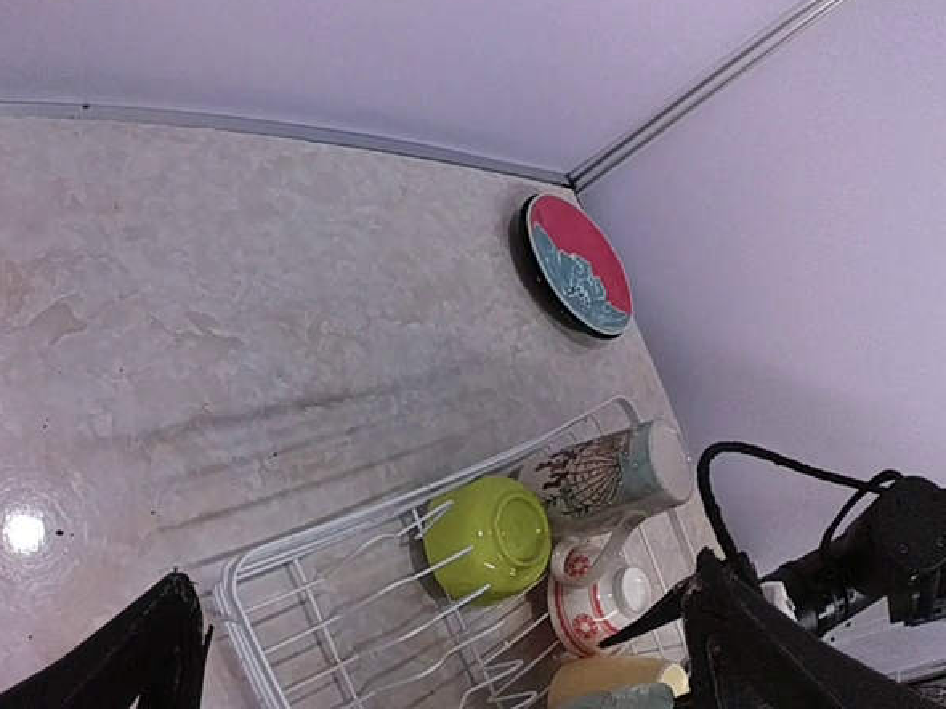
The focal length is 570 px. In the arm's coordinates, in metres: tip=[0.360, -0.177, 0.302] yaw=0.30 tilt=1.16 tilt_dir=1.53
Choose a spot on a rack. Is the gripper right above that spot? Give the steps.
Rack: pixel (342, 621)
Where the gripper would land: (153, 622)
Gap right in the picture ≈ 0.134 m
Gap up in the picture ≈ 0.017 m
Picture right, in the arm's axes = (cos(yaw), sin(yaw)) = (cos(0.30), sin(0.30)) = (0.955, 0.296)
Picture up, in the arm's axes = (-sin(yaw), cos(yaw)) = (-0.296, 0.955)
Move = gap right * picture right + gap up * picture up = 0.134 * (0.955, 0.296) + 0.017 * (-0.296, 0.955) = (0.123, 0.056) m
Target = tip + move = (0.360, -0.177) + (0.123, 0.056) = (0.483, -0.121) m
Length of the move = sqrt(0.123^2 + 0.056^2) = 0.135 m
Lined up (within 0.02 m)? 0.135 >= 0.02, so no
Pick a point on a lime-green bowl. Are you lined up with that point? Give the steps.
Lime-green bowl: pixel (494, 515)
Where the gripper would land: (153, 622)
Gap right in the picture ≈ 0.221 m
Gap up in the picture ≈ 0.096 m
Picture right, in the arm's axes = (cos(yaw), sin(yaw)) = (cos(0.30), sin(0.30)) = (0.955, 0.296)
Picture up, in the arm's axes = (-sin(yaw), cos(yaw)) = (-0.296, 0.955)
Move = gap right * picture right + gap up * picture up = 0.221 * (0.955, 0.296) + 0.096 * (-0.296, 0.955) = (0.183, 0.157) m
Target = tip + move = (0.360, -0.177) + (0.183, 0.157) = (0.543, -0.020) m
Length of the move = sqrt(0.183^2 + 0.157^2) = 0.241 m
Lined up (within 0.02 m)? 0.241 >= 0.02, so no
